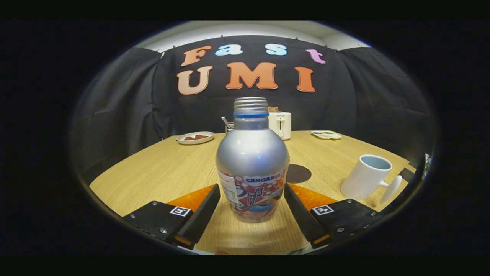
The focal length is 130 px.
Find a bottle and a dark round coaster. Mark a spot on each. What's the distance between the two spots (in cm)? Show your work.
Bottle: at (252, 154), depth ≈ 9.0 cm
Dark round coaster: at (298, 174), depth ≈ 22.4 cm
Offset in the image plane ≈ 11.5 cm
Depth offset = 22.4 − 9.0 = 13.4 cm
Total distance = √(offset in the image plane² + depth offset²) = √(11.5² + 13.4²) = 17.7 cm
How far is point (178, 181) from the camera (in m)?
0.220
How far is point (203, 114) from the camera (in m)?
0.780
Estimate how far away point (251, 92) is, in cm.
71.5
